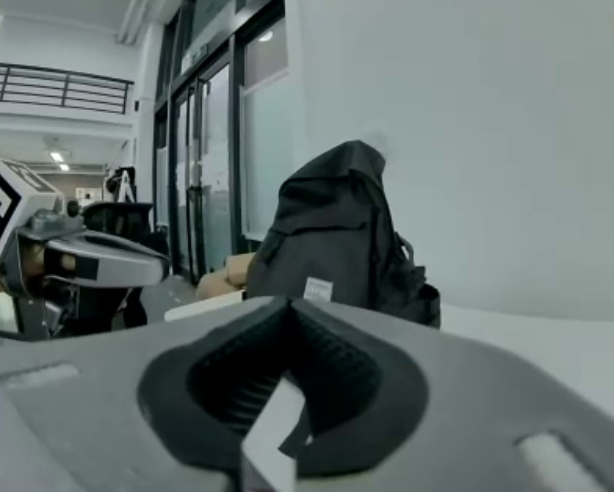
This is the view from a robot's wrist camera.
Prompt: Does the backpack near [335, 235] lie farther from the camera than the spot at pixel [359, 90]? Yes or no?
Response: No.

